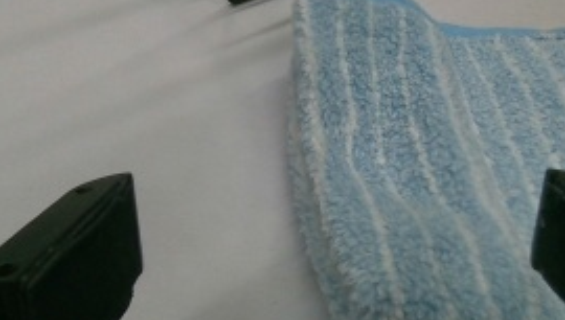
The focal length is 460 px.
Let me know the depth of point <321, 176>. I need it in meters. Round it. The camera is 0.15 m from point <321, 176>.
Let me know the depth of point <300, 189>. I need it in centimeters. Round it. Estimated at 16 cm.
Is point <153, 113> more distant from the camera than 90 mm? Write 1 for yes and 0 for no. 1
